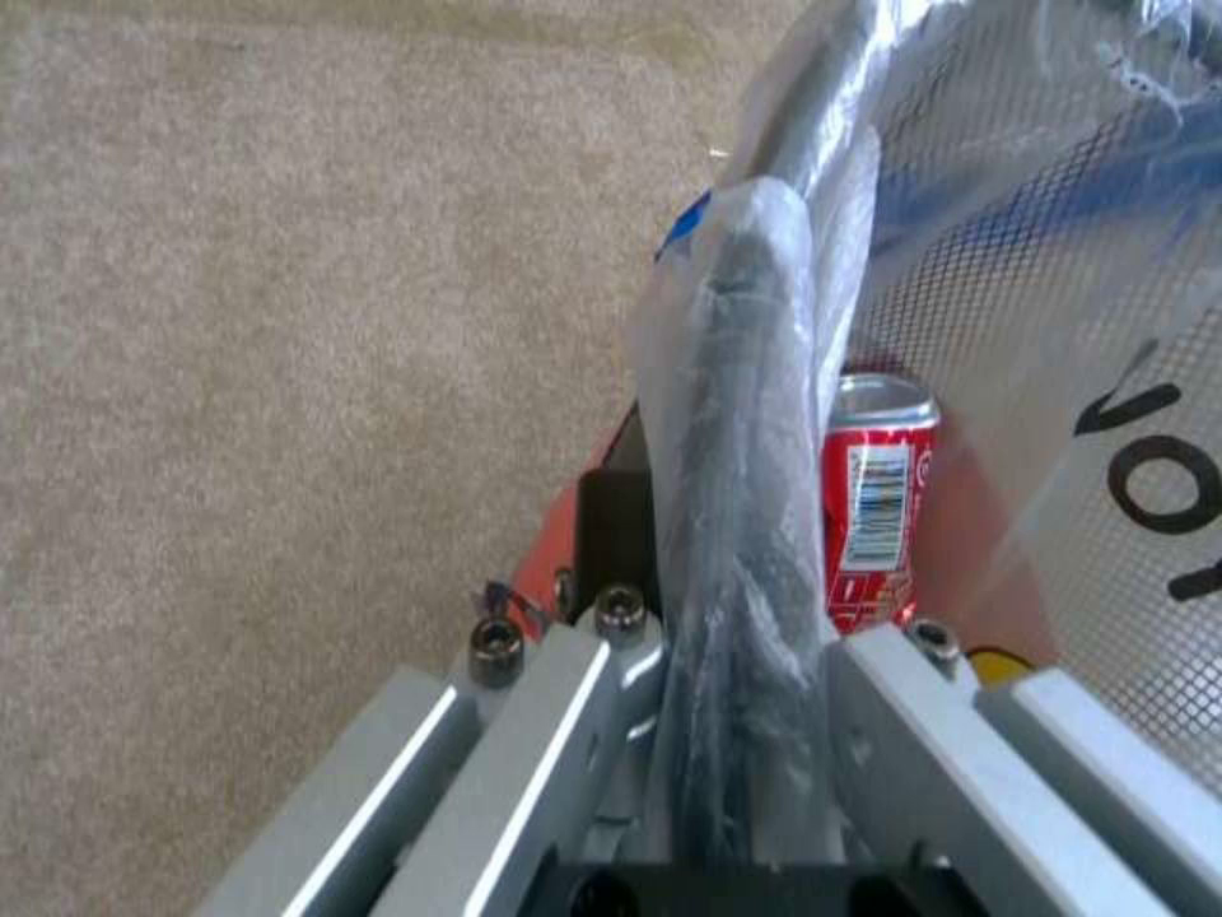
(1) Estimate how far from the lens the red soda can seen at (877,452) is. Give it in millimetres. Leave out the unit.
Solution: 200
